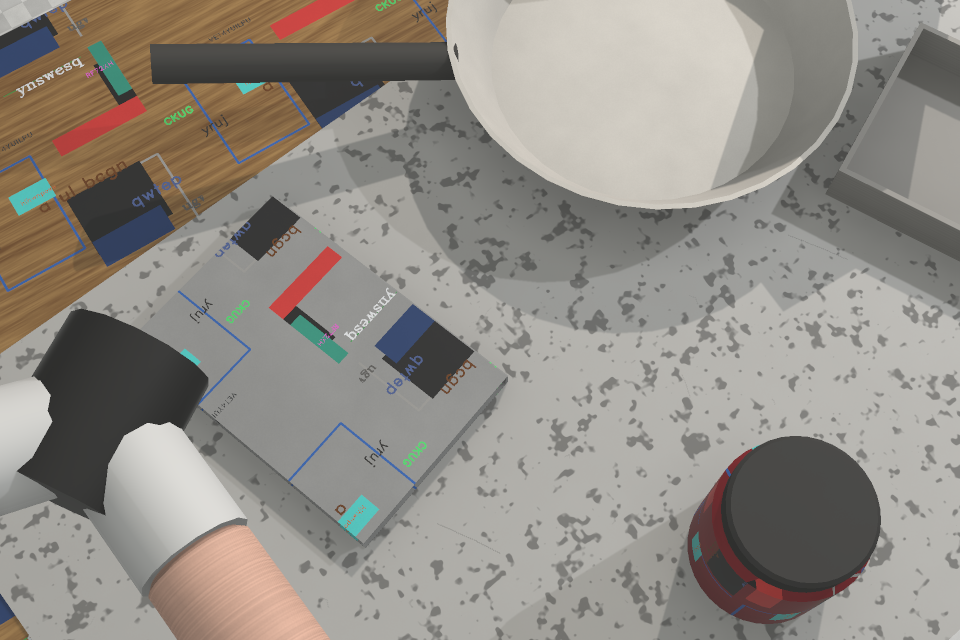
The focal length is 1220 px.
The distance between the lens and the book seen at <325, 368> is 66.5 centimeters.
The estimated depth of the jar seen at <784, 530> from the camera is 54.9 centimeters.
The real-world distance between the book seen at <325, 368> and the jar seen at <784, 530> is approximately 25.9 centimeters.
The estimated depth of point <264, 481> from the camera is 65.3 centimeters.
Seen from the camera, point <939, 188> lies at a depth of 71.9 centimeters.
The distance from the camera to point <176, 329> is 67.3 centimeters.
As the crow flies, point <854, 155> to point <264, 481> is 39.3 centimeters.
